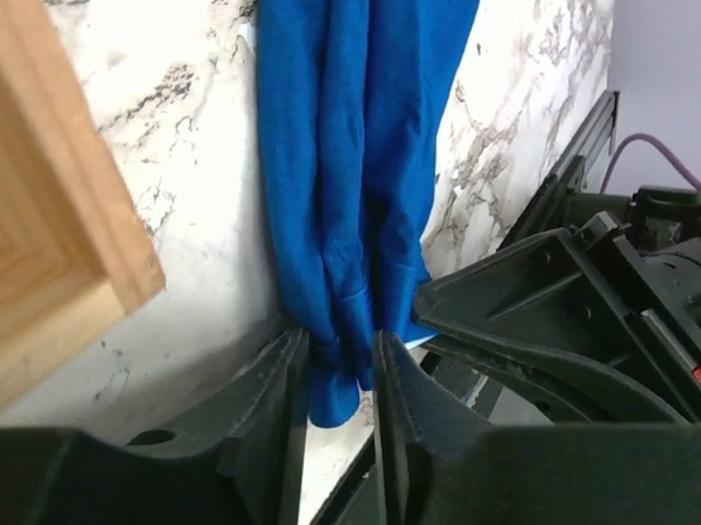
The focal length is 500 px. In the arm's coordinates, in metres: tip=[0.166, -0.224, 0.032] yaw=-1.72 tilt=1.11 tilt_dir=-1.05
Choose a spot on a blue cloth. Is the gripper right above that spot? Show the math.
Blue cloth: pixel (361, 47)
Spot straight below the gripper: (277, 327)
Error right in the image ≈ 0.020 m
Error up in the image ≈ 0.085 m
Image right, in the arm's axes = (cos(yaw), sin(yaw)) = (cos(-1.72), sin(-1.72)) = (-0.149, -0.989)
Image up, in the arm's axes = (-sin(yaw), cos(yaw)) = (0.989, -0.149)
Move = error right * image right + error up * image up = 0.020 * (-0.149, -0.989) + 0.085 * (0.989, -0.149) = (0.081, -0.032) m
Goal = tip + move = (0.166, -0.224) + (0.081, -0.032) = (0.247, -0.256) m
Distance to move = sqrt(0.081^2 + (-0.032)^2) = 0.087 m
Lined up (within 0.02 m)? 0.087 >= 0.02, so no
